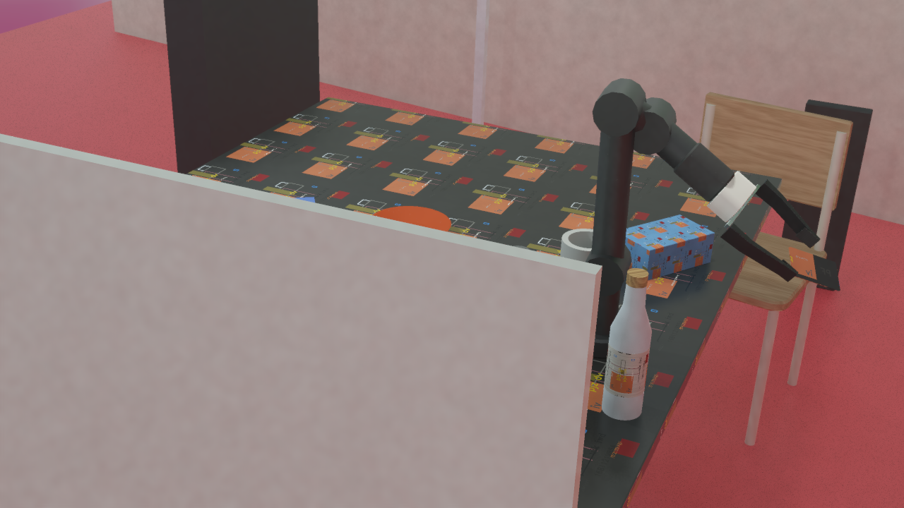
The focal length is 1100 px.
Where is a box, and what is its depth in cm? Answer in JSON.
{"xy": [669, 245], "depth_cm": 204.2}
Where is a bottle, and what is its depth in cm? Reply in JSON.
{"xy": [628, 352], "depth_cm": 158.6}
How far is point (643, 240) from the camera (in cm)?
205.4
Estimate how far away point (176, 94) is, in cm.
330.7
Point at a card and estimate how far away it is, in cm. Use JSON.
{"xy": [814, 269], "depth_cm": 165.6}
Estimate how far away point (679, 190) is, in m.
2.446
